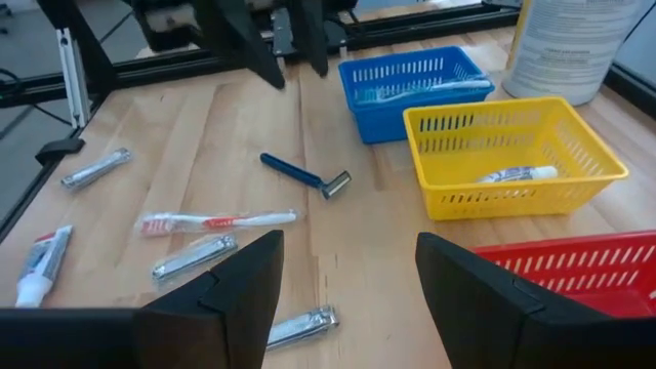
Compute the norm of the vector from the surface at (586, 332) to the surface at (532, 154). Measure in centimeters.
34.9 centimeters
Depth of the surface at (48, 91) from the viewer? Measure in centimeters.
58.2 centimeters
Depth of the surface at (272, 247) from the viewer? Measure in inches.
3.6 inches
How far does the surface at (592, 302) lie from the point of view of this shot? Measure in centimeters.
23.4 centimeters
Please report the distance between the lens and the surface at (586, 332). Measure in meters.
0.045 meters
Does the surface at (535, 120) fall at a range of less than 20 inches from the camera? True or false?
true
